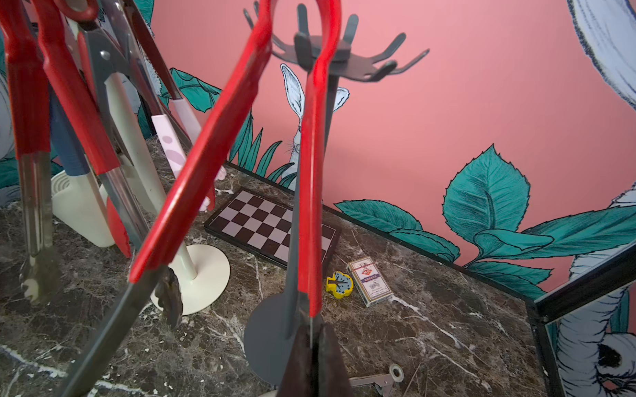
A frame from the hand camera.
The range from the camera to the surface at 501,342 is 46.0 cm.
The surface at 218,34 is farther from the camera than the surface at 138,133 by 29.9 cm.
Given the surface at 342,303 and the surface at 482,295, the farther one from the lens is the surface at 482,295.
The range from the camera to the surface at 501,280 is 58.5 cm.
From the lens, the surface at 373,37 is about 43.8 cm away.
